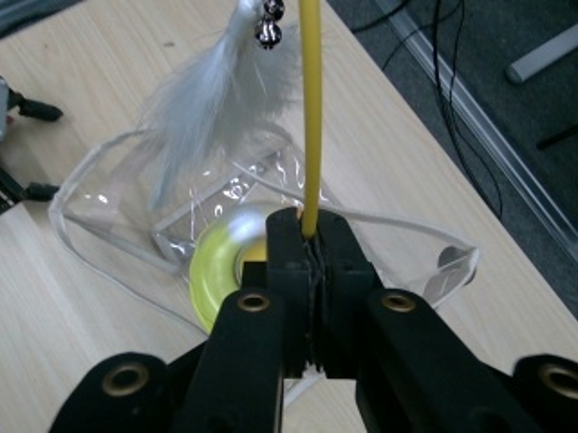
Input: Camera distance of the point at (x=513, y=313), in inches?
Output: That's 19.3 inches.
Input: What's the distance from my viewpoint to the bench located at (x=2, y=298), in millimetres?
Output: Maybe 409 millimetres.
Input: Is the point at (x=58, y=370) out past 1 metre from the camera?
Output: No
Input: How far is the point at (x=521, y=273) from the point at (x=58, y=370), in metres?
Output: Roughly 0.551 metres in a straight line.
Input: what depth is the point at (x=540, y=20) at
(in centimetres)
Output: Around 138.9 centimetres.
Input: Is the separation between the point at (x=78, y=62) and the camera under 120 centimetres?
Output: Yes
